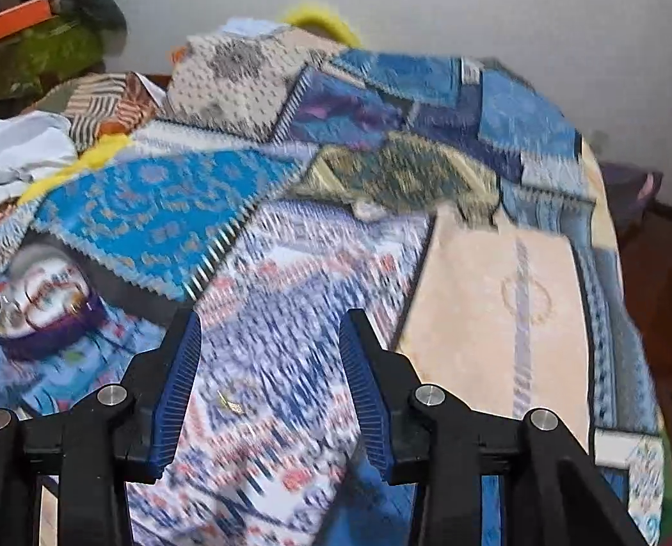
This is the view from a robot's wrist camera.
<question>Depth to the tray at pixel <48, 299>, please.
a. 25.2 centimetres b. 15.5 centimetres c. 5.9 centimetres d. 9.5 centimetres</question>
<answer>a</answer>
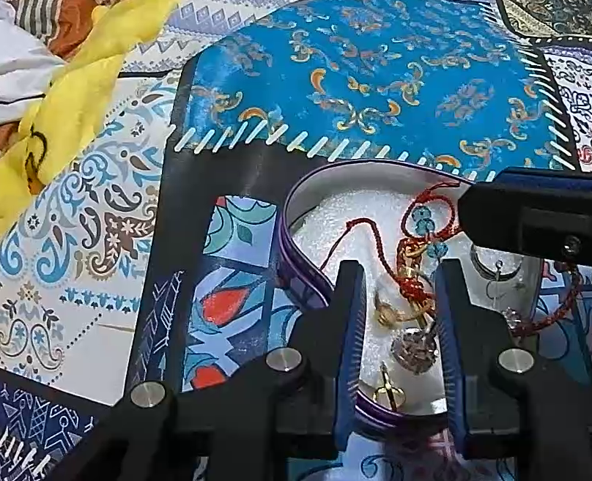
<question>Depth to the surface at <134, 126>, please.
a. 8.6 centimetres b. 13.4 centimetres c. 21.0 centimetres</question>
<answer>c</answer>
